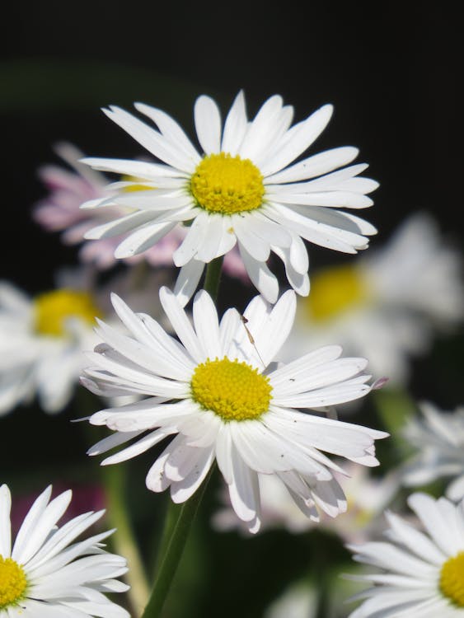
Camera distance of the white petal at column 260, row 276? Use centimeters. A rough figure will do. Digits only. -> 14
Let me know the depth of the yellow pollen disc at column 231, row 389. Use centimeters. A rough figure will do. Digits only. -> 13
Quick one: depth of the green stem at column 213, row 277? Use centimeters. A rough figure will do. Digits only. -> 14
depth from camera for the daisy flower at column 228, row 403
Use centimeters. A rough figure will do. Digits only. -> 13
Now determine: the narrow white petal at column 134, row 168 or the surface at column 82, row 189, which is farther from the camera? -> surface at column 82, row 189
